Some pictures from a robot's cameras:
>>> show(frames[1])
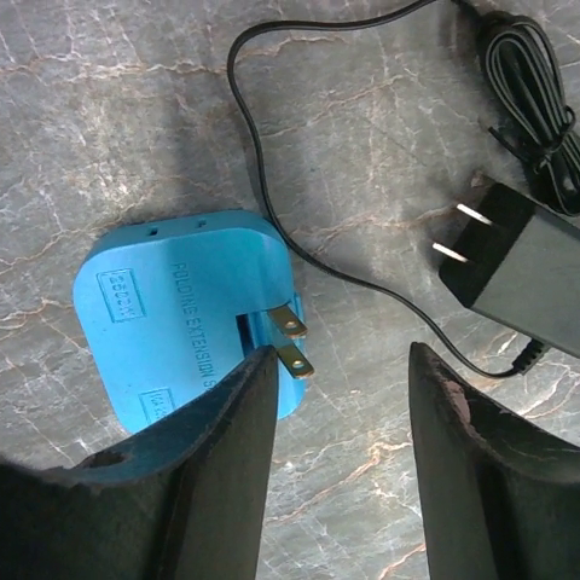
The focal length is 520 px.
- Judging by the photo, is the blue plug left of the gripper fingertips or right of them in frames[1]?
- left
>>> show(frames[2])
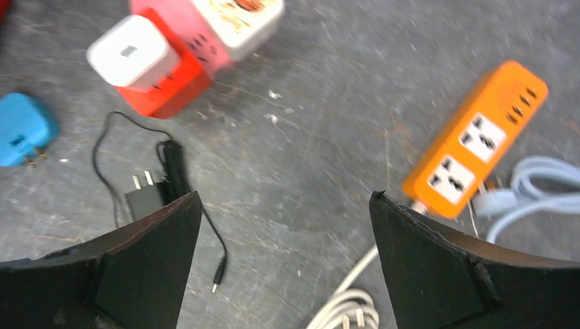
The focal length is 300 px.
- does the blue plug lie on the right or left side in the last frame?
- left
